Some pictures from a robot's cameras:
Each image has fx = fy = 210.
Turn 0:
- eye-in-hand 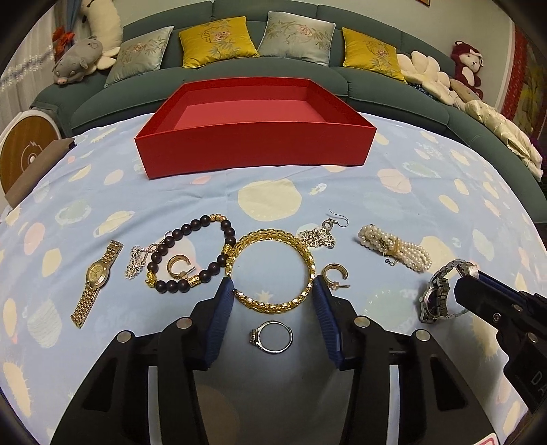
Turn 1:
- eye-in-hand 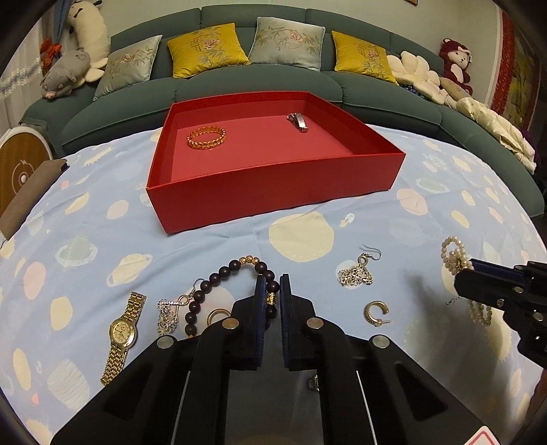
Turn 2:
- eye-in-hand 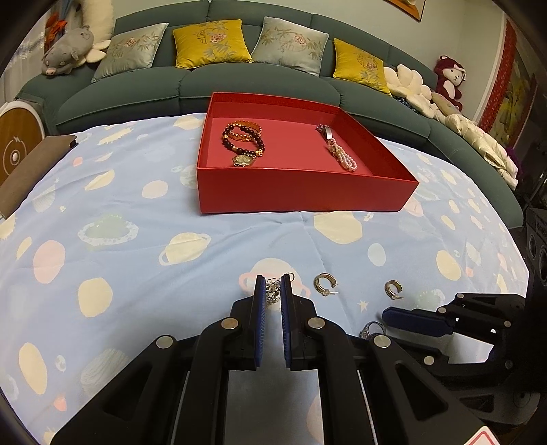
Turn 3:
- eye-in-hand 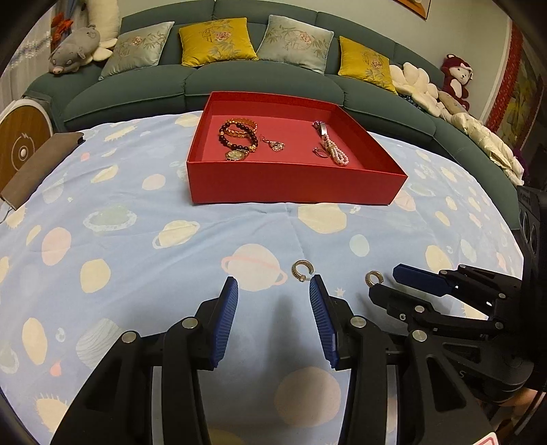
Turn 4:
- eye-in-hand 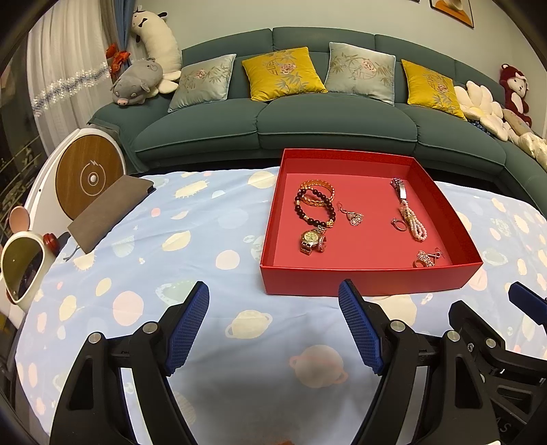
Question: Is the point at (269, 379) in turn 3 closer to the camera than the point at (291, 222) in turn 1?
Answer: yes

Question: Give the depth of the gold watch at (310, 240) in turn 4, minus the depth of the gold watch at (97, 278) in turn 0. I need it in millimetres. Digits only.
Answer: 121

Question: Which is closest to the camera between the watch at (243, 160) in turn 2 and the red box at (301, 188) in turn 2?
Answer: red box

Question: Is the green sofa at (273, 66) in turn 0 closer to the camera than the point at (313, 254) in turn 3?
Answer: no

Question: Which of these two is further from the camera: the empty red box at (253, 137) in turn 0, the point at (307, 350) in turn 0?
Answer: empty red box at (253, 137) in turn 0

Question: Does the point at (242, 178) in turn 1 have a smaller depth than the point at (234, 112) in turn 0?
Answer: yes

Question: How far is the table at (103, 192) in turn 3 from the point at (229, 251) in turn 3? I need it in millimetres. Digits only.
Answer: 181

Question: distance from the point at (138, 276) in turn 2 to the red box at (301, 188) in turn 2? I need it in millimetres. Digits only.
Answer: 152

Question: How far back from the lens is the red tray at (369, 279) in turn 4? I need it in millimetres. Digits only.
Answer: 170

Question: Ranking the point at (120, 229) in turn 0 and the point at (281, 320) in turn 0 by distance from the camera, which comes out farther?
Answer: point at (120, 229) in turn 0

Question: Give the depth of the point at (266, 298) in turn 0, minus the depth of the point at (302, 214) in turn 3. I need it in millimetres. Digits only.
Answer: -89

